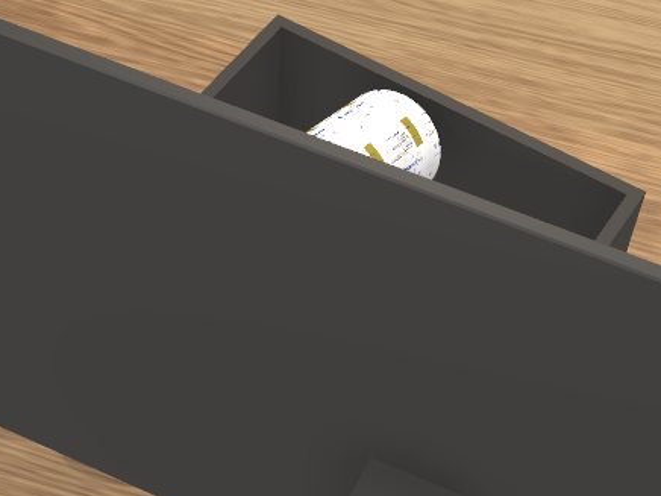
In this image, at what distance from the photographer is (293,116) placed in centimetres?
117.7

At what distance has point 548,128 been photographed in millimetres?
1292

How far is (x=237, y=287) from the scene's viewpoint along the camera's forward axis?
27.88 inches

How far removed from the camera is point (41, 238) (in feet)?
2.47

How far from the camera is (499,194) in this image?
1101 mm

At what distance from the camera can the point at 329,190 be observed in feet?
2.05

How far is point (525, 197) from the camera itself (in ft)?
3.57

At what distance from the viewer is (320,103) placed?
1.15m
